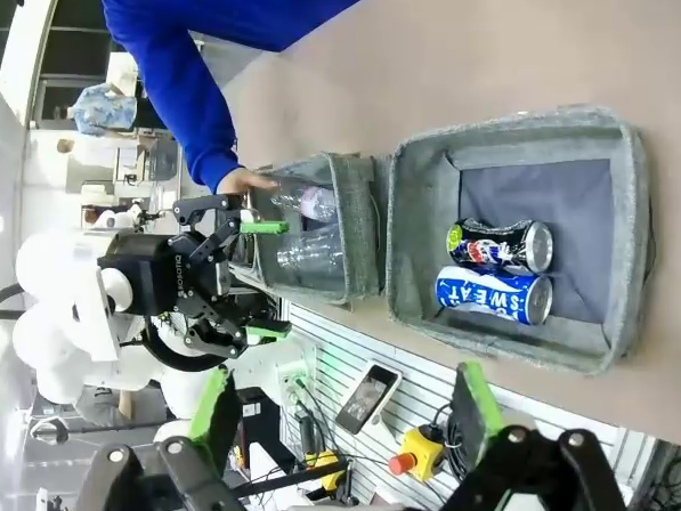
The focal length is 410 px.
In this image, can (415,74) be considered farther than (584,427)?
Yes

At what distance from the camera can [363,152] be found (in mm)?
672

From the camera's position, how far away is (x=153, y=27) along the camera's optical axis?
2.307 feet

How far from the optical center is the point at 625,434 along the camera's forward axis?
41.6 centimetres

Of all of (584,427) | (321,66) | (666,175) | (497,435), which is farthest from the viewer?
(321,66)

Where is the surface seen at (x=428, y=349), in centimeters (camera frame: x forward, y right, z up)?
(55.8, 12.3, -13.2)

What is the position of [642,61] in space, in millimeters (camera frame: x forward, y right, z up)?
(291, 296, 190)

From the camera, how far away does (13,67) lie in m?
3.597

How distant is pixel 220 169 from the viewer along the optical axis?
0.712 m

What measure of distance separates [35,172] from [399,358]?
5.694m

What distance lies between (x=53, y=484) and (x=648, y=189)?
15.166 ft

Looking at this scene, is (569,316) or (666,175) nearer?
(666,175)

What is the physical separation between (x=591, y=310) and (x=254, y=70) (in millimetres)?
1044

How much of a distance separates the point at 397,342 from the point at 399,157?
0.929 feet

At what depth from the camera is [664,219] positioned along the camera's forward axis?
0.959ft

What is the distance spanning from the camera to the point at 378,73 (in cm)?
63.1

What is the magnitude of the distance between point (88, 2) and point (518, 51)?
600.4 centimetres

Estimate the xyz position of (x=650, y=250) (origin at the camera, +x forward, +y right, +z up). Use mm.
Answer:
(299, 282, 5)

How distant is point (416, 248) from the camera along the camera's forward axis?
1.688 feet

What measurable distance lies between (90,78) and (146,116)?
1.841 meters

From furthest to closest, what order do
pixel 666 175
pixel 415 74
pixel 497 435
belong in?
pixel 415 74 > pixel 666 175 > pixel 497 435

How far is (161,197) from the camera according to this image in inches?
89.56

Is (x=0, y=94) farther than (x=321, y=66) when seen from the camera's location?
Yes
